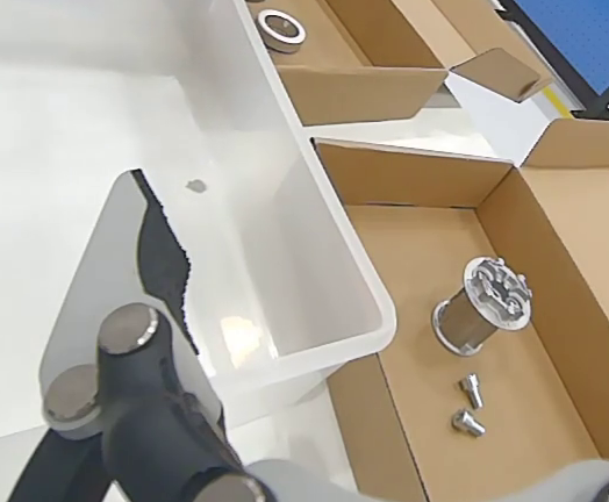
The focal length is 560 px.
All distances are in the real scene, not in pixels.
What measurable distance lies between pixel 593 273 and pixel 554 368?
7.8 cm

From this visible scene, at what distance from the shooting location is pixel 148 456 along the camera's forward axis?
75mm

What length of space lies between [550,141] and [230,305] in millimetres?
288

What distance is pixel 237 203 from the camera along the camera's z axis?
1.291 feet

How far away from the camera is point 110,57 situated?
1.404 feet

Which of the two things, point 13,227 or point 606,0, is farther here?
point 606,0

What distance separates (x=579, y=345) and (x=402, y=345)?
0.140 m

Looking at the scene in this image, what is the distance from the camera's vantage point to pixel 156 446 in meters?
0.076

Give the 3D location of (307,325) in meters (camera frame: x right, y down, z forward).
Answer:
(0.002, 0.039, 0.323)

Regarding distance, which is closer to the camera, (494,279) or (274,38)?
(494,279)

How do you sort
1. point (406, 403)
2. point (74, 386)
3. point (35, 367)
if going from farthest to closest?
point (406, 403)
point (35, 367)
point (74, 386)

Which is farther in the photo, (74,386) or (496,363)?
(496,363)

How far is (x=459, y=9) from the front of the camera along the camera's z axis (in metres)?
0.707

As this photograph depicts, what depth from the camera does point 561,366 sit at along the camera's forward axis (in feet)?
1.388

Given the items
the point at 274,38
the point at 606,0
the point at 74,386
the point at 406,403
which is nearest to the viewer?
the point at 74,386

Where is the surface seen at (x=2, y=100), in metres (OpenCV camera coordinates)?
(-0.181, -0.092, 0.378)

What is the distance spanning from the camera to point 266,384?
24.0 cm

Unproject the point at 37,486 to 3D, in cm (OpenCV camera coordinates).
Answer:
(-3.2, 2.8, 8.8)

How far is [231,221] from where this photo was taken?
0.394m

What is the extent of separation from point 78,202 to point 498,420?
290 mm

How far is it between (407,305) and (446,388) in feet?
0.200

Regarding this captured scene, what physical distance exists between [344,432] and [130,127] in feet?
0.773

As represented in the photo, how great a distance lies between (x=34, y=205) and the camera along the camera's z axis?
353 mm
